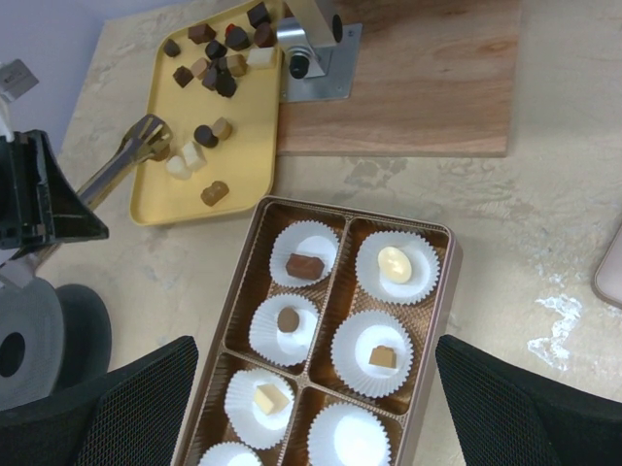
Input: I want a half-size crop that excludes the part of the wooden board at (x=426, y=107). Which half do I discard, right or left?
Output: Right.
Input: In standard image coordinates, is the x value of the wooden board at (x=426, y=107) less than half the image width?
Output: No.
